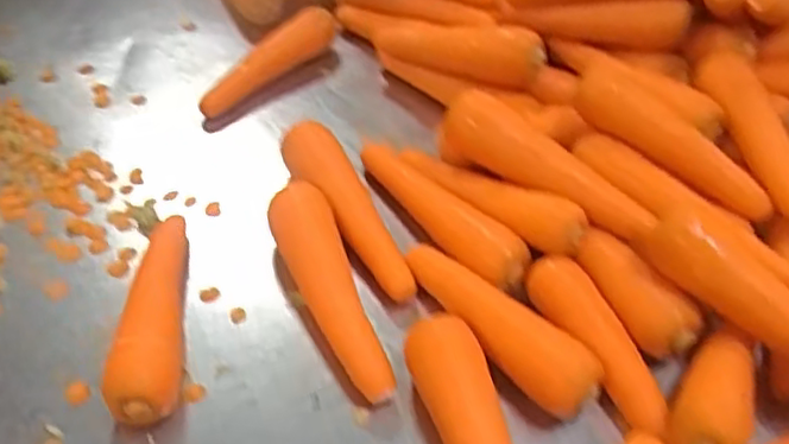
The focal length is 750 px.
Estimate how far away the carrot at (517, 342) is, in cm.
53.6
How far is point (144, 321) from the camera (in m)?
0.515
